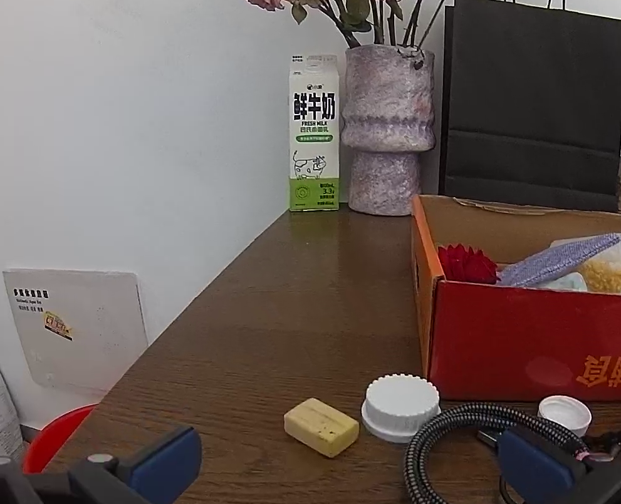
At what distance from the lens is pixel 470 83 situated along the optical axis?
1.919 feet

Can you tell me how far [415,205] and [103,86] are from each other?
70.8cm

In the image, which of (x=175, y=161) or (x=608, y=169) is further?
(x=175, y=161)

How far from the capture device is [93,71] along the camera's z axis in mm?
805

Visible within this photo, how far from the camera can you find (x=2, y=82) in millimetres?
852

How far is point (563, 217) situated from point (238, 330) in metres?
0.321

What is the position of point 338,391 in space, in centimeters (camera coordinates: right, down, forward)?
(1.6, 8.0, 26.1)

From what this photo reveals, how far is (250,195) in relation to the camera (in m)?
0.817

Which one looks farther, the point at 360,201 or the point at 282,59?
the point at 282,59

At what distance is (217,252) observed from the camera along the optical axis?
33.99 inches

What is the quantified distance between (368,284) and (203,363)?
0.591ft

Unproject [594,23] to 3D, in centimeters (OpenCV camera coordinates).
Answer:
(38.3, -33.8, 51.1)

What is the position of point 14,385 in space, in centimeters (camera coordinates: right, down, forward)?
(-87.7, 35.5, 113.3)

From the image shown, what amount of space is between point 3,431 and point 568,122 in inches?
60.25

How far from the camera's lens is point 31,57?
820mm

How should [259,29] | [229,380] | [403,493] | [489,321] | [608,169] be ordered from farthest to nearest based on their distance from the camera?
[259,29]
[608,169]
[229,380]
[489,321]
[403,493]

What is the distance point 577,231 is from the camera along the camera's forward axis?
1.349 ft

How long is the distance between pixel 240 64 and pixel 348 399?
65.9cm

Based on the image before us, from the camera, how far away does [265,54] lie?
738 millimetres

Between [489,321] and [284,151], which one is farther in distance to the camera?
[284,151]

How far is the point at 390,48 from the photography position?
578 mm

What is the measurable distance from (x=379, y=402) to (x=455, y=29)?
545mm

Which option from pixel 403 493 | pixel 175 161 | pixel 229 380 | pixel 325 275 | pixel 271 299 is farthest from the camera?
pixel 175 161
